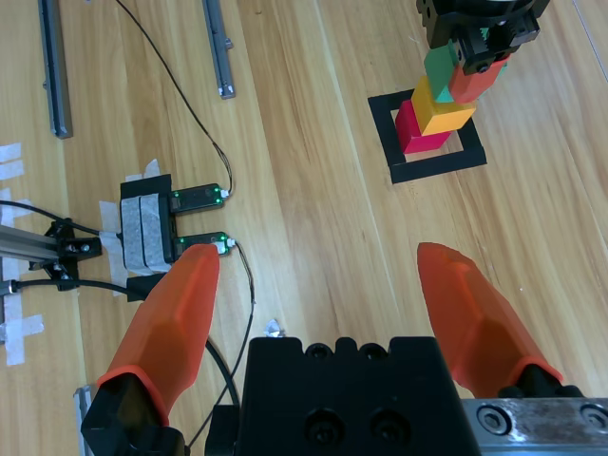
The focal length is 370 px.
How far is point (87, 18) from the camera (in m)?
0.442
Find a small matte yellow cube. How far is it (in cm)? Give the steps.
Position in the image: (438, 118)
Endpoints: (411, 98), (463, 126)
Size in pixels = sqrt((463 - 411)^2 + (126 - 98)^2) = 59 px
Physical size ≈ 5.4 cm
Depth = focal length * physical size / size in pixels = 370 * 5.4 / 59 = 33.9 cm
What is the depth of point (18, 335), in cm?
37.5
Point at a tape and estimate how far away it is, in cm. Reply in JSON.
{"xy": [9, 152], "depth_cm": 41.4}
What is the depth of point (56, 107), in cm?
40.7
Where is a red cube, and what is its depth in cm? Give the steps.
Position in the image: (412, 142)
Endpoints: (396, 118), (435, 148)
Size in pixels = sqrt((435 - 396)^2 + (148 - 118)^2) = 49 px
Physical size ≈ 5.1 cm
Depth = focal length * physical size / size in pixels = 370 * 5.1 / 49 = 38.5 cm
